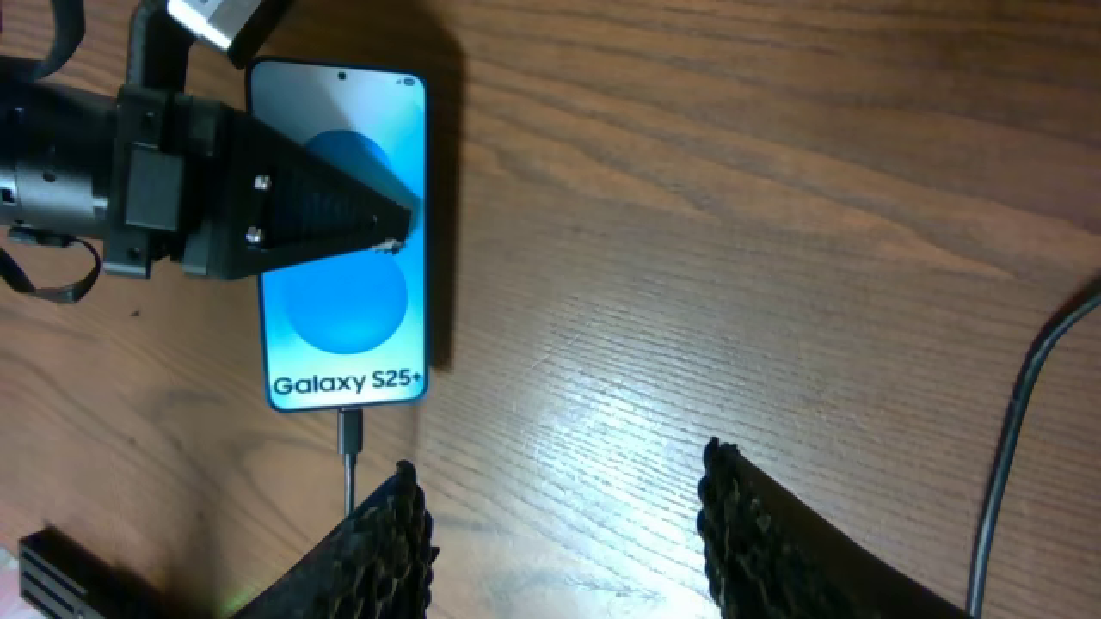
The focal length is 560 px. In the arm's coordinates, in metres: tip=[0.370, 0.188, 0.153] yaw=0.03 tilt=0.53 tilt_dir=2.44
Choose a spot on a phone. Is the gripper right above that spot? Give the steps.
Phone: at (346, 301)
Where the gripper would land: (695, 360)
Error right in the picture ≈ -0.147 m
Error up in the picture ≈ 0.023 m
Picture right, in the arm's axes = (cos(yaw), sin(yaw)) = (cos(0.03), sin(0.03)) = (1.000, 0.030)
Picture up, in the arm's axes = (-sin(yaw), cos(yaw)) = (-0.030, 1.000)
Move = error right × picture right + error up × picture up = -0.147 × (1.000, 0.030) + 0.023 × (-0.030, 1.000) = (-0.148, 0.019) m
New position = tip + move = (0.370, 0.188) + (-0.148, 0.019) = (0.222, 0.207) m
Length of the move = √((-0.148)² + 0.019²) = 0.149 m
Lined up (within 0.02 m)? 0.149 ≥ 0.02, so no
